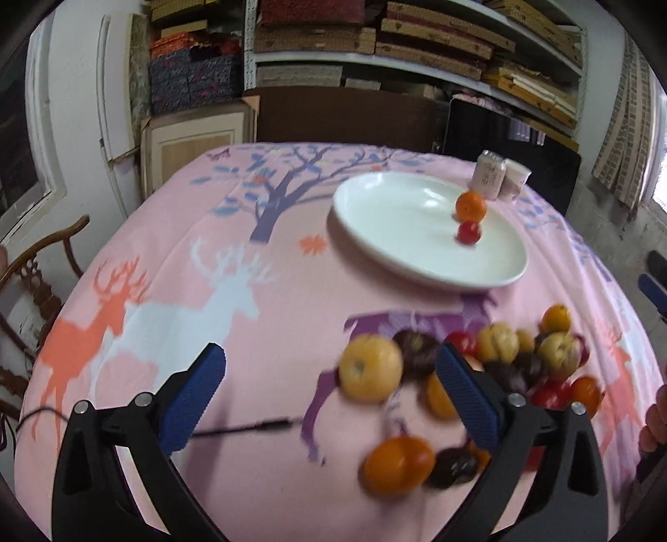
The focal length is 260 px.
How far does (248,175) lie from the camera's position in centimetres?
42.1

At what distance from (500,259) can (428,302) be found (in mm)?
134

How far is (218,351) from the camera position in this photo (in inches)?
4.16

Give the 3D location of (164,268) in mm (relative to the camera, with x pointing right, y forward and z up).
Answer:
(-171, 227, 6)

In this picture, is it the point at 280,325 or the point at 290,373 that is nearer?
the point at 290,373

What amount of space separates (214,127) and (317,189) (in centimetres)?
94.6

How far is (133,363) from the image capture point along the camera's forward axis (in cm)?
15.2

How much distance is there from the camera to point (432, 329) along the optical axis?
207 mm

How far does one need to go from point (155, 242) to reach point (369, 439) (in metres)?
0.30

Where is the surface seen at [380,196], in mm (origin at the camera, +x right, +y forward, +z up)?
(74, 353, 113)

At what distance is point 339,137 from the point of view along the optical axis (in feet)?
3.42

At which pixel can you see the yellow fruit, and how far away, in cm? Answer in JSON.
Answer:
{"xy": [371, 369], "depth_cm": 14.6}

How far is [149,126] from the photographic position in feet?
2.97

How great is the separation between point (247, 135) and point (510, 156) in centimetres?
127.2

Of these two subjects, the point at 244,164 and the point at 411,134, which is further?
the point at 411,134

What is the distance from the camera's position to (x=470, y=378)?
8.0 centimetres

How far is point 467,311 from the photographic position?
0.728 ft

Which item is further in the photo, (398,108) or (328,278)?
(398,108)
